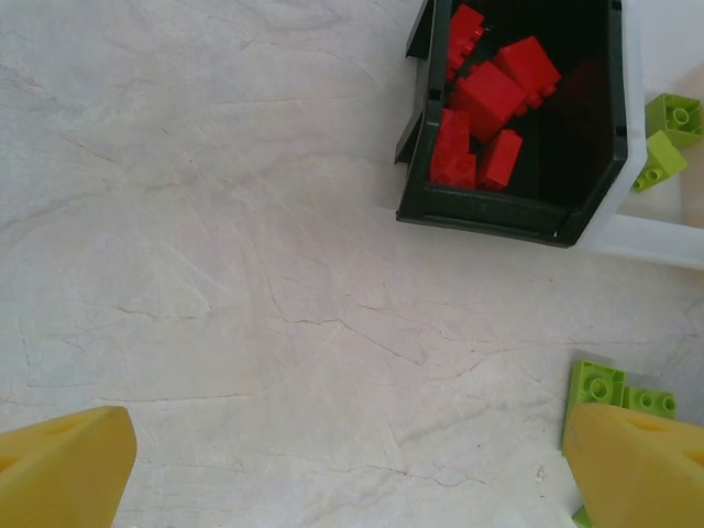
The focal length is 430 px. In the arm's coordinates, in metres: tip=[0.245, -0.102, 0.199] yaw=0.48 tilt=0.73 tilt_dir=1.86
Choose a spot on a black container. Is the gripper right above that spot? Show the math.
Black container: pixel (517, 215)
Spot straight below the gripper: (298, 397)
Offset right in the image ≈ 0.132 m
Offset up in the image ≈ 0.108 m
Image right, in the arm's axes = (cos(yaw), sin(yaw)) = (cos(0.48), sin(0.48)) = (0.887, 0.462)
Image up, in the arm's axes = (-sin(yaw), cos(yaw)) = (-0.462, 0.887)
Move = offset right × image right + offset up × image up = 0.132 × (0.887, 0.462) + 0.108 × (-0.462, 0.887) = (0.067, 0.157) m
Goal = tip + move = (0.245, -0.102) + (0.067, 0.157) = (0.312, 0.055) m
Distance to move = √(0.067² + 0.157²) = 0.171 m
Lined up (within 0.02 m)? 0.171 ≥ 0.02, so no
